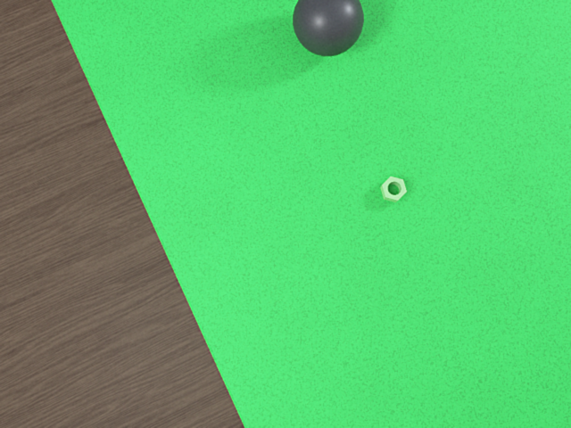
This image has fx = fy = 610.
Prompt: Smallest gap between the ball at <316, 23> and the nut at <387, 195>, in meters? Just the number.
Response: 0.12

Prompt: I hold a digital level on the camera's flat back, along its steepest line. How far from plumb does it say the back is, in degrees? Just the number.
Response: 81

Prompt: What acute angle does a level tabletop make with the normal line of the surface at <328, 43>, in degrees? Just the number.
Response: 24

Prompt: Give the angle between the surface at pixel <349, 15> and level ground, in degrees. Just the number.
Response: 36

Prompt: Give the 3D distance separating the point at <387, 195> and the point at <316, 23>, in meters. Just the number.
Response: 0.16

